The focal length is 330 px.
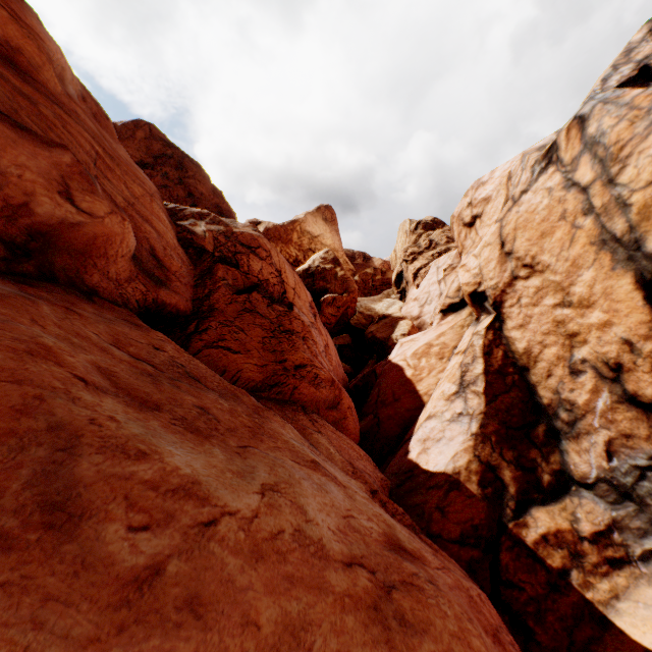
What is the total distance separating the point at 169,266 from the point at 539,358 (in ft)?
53.6

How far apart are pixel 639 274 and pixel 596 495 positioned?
297 inches

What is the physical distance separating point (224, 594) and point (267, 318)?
14719mm

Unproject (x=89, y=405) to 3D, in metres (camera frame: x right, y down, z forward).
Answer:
(-3.49, 1.18, 4.81)

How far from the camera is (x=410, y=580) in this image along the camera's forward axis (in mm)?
5605

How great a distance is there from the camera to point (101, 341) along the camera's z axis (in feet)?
23.0

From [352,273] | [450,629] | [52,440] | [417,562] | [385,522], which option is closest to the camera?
[52,440]

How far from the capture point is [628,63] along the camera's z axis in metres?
11.5

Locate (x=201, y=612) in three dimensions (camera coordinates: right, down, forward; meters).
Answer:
(-1.27, 2.92, 3.31)

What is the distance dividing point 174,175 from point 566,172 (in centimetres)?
3553

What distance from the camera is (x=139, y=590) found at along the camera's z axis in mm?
3182

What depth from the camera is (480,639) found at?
5.34 metres

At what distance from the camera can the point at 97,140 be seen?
1445cm

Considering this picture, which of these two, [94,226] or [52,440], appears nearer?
[52,440]

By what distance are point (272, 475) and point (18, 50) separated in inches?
743

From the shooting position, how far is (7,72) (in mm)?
11797

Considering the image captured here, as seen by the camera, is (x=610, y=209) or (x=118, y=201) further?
(x=118, y=201)

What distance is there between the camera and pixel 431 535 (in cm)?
1066

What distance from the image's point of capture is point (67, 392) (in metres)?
4.78

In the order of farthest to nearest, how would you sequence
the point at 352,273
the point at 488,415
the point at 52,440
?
1. the point at 352,273
2. the point at 488,415
3. the point at 52,440

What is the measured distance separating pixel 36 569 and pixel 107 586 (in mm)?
615

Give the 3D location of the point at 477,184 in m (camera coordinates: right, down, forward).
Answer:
(8.59, -8.01, 18.50)

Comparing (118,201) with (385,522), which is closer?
(385,522)
